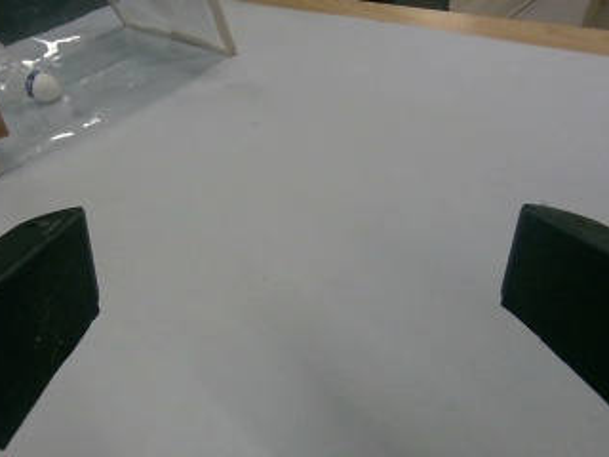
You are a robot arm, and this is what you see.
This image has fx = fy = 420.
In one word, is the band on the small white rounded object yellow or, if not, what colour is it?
Blue

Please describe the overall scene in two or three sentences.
The view looks down on a pale, mostly empty surface, with two dark gripper fingers entering from the left and right edges. In the upper left, clear plastic lies near a small white rounded object with a blue band. A light wooden edge runs along the top of the view.

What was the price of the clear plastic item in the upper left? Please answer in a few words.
The photo cannot show that.

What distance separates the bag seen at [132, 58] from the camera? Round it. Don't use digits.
Forty-three centimetres

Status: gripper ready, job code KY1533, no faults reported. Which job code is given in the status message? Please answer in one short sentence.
The job code is KY1533.

